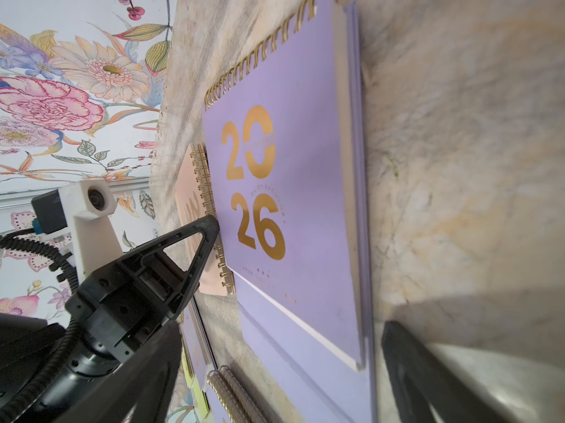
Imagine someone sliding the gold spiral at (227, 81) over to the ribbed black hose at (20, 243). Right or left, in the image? Left
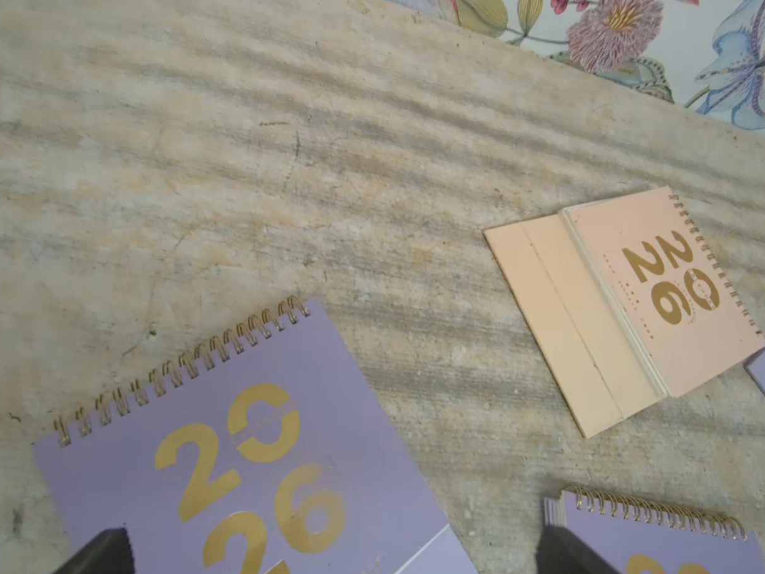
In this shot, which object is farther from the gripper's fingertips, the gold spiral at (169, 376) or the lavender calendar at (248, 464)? The gold spiral
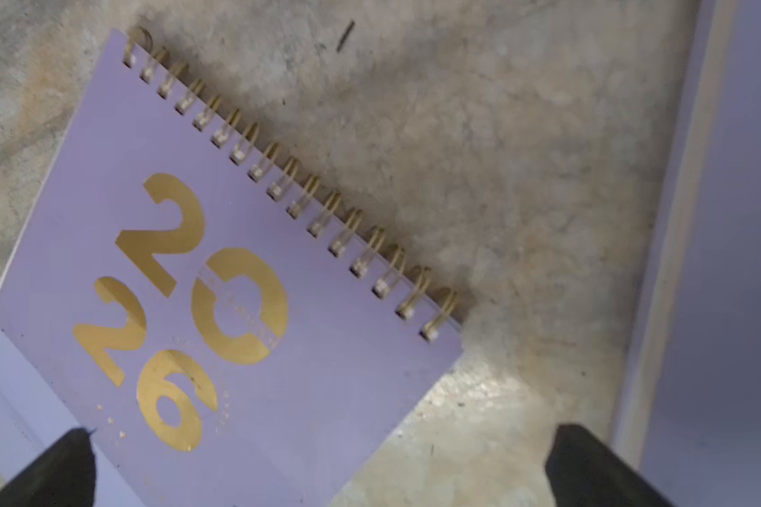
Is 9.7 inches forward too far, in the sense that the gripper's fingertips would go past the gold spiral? Yes
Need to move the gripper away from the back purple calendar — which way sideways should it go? Right
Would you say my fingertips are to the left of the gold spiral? No
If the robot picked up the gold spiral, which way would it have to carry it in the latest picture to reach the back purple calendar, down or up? Down
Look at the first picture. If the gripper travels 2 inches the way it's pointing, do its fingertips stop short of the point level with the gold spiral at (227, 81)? Yes
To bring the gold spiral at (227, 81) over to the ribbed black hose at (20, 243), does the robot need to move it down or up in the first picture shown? Down
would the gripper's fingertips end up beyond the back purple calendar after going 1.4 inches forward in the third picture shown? No
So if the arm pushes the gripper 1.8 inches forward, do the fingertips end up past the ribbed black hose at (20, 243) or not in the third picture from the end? No
